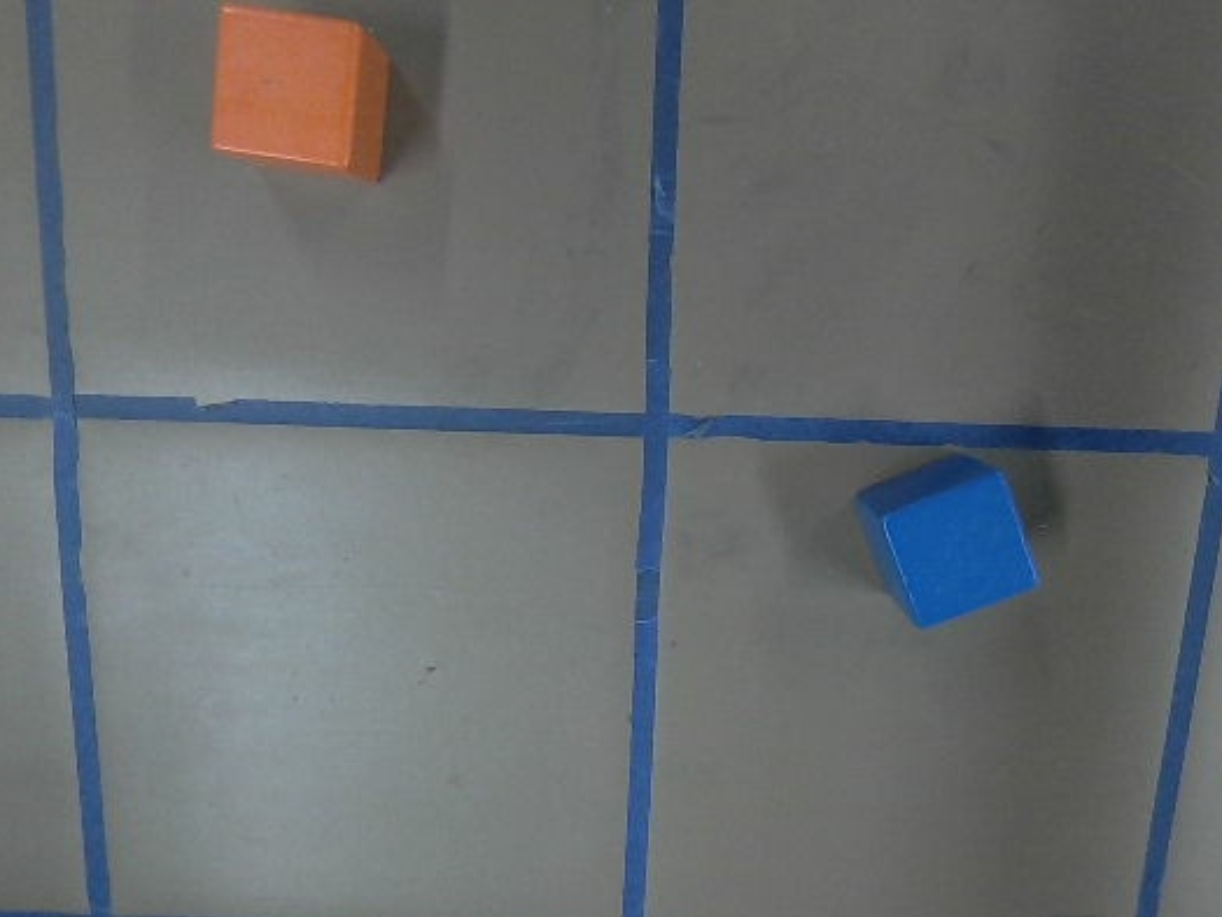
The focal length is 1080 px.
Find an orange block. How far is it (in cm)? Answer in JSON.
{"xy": [299, 80], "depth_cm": 37.4}
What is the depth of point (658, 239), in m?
0.433
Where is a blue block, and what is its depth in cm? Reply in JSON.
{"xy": [940, 523], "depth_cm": 40.9}
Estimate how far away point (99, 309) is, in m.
0.438
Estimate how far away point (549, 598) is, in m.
0.466
